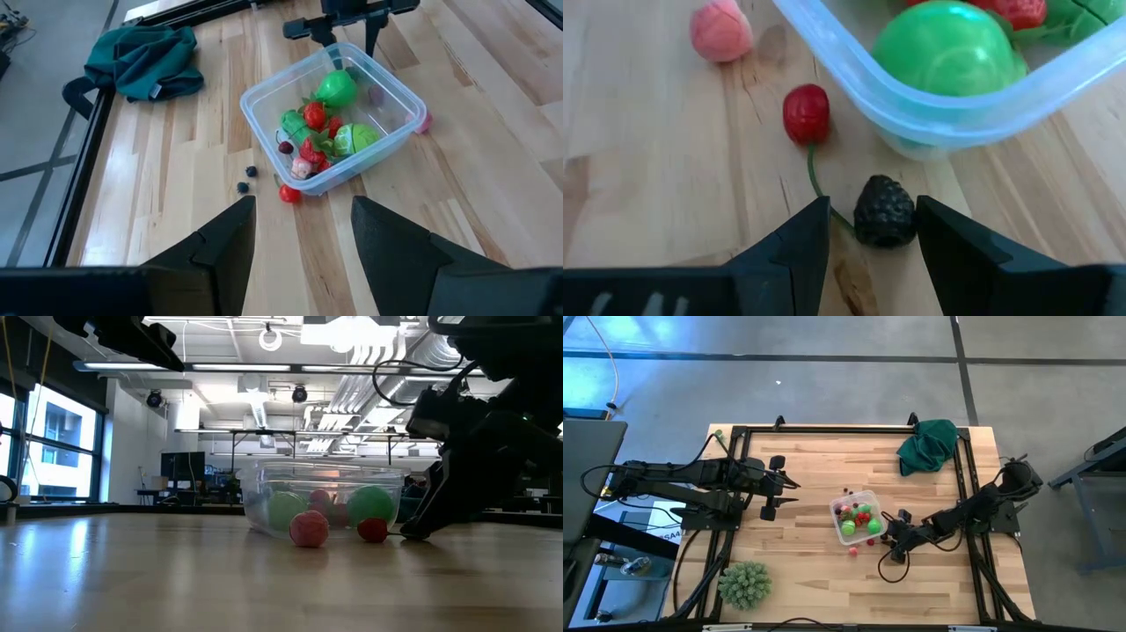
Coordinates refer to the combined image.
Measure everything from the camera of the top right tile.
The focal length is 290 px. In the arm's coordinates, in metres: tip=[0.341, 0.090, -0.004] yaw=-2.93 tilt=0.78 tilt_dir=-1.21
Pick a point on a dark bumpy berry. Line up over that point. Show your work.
Dark bumpy berry: at (884, 211)
Where the gripper would land: (875, 207)
Error right in the image ~ 0.003 m
Error up in the image ~ -0.004 m
Image right, in the arm's axes = (cos(yaw), sin(yaw)) = (cos(-2.93), sin(-2.93)) = (-0.978, -0.210)
Image up, in the arm's axes = (-sin(yaw), cos(yaw)) = (0.210, -0.978)
Move = error right * image right + error up * image up = 0.003 * (-0.978, -0.210) + (-0.004) * (0.210, -0.978) = (-0.004, 0.003) m
New position = tip + move = (0.341, 0.090) + (-0.004, 0.003) = (0.337, 0.093) m
Length of the move = sqrt((-0.004)**2 + 0.003**2) = 0.005 m
Lined up before moving (within 0.02 m)? 0.005 < 0.02, so yes
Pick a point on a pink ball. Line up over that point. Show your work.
Pink ball: at (721, 32)
Where the gripper would land: (875, 207)
Error right in the image ~ -0.068 m
Error up in the image ~ 0.081 m
Image right, in the arm's axes = (cos(yaw), sin(yaw)) = (cos(-2.93), sin(-2.93)) = (-0.978, -0.210)
Image up, in the arm's axes = (-sin(yaw), cos(yaw)) = (0.210, -0.978)
Move = error right * image right + error up * image up = -0.068 * (-0.978, -0.210) + 0.081 * (0.210, -0.978) = (0.084, -0.065) m
New position = tip + move = (0.341, 0.090) + (0.084, -0.065) = (0.425, 0.025) m
Length of the move = sqrt(0.084**2 + (-0.065)**2) = 0.106 m
Lined up before moving (within 0.02 m)? 0.106 >= 0.02, so no
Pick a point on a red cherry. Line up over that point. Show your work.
Red cherry: at (807, 114)
Where the gripper would land: (875, 207)
Error right in the image ~ -0.026 m
Error up in the image ~ 0.036 m
Image right, in the arm's axes = (cos(yaw), sin(yaw)) = (cos(-2.93), sin(-2.93)) = (-0.978, -0.210)
Image up, in the arm's axes = (-sin(yaw), cos(yaw)) = (0.210, -0.978)
Move = error right * image right + error up * image up = -0.026 * (-0.978, -0.210) + 0.036 * (0.210, -0.978) = (0.033, -0.030) m
New position = tip + move = (0.341, 0.090) + (0.033, -0.030) = (0.374, 0.060) m
Length of the move = sqrt(0.033**2 + (-0.030)**2) = 0.045 m
Lined up before moving (within 0.02 m)? 0.045 >= 0.02, so no
